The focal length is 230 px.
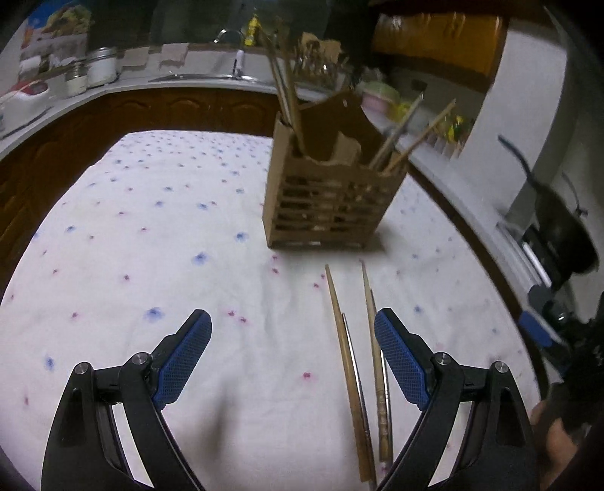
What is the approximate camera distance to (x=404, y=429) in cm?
14.7

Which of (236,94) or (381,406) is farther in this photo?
(236,94)

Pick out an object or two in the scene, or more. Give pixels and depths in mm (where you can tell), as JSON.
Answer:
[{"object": "slatted wooden utensil holder", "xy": [325, 212], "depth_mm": 256}, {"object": "tablecloth", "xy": [151, 227], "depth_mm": 250}, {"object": "wok", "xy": [563, 234]}]

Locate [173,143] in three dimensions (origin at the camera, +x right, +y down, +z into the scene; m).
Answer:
(-0.255, -0.228, 0.425)

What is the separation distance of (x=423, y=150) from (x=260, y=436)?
3.301 ft

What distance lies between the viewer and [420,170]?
2.004ft

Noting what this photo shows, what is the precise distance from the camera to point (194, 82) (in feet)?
2.942

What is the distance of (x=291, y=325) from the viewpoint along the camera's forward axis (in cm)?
20.9

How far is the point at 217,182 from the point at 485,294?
50.2cm

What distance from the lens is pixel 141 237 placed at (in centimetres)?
23.4

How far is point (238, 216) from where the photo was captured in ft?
0.984

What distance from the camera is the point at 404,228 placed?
38.0cm

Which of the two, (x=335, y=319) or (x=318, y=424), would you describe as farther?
(x=335, y=319)

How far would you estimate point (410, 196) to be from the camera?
0.488m

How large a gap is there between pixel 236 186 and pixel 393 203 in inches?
12.14

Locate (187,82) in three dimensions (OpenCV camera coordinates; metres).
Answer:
(-0.527, -0.851, 0.888)

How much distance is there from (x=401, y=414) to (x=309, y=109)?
0.325 m
